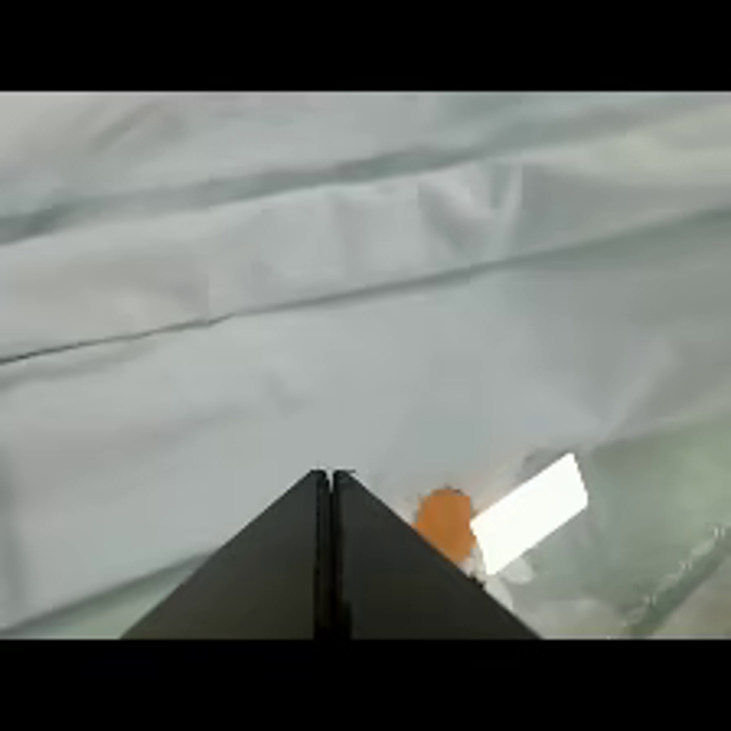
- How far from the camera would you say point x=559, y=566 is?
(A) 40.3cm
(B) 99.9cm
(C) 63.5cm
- A
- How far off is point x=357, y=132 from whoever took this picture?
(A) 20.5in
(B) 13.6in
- B
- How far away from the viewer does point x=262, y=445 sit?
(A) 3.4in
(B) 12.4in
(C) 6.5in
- B
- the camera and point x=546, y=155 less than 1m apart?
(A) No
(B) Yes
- B
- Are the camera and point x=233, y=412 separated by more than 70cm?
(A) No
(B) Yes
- A
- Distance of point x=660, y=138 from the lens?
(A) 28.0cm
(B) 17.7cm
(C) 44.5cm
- C
